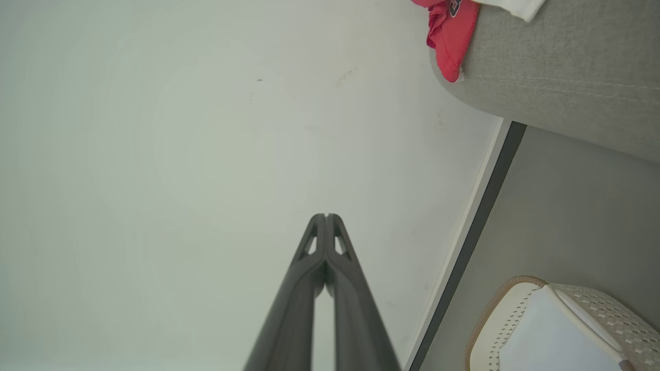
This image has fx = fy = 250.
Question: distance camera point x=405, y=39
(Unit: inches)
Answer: Depth: 18.4 in.

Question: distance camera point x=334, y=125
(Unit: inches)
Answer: Depth: 21.0 in.

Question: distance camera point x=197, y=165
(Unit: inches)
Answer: Depth: 21.8 in.

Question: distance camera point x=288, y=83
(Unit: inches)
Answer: Depth: 19.4 in.

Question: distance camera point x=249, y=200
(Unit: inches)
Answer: Depth: 23.6 in.

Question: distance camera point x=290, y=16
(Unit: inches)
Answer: Depth: 17.4 in.

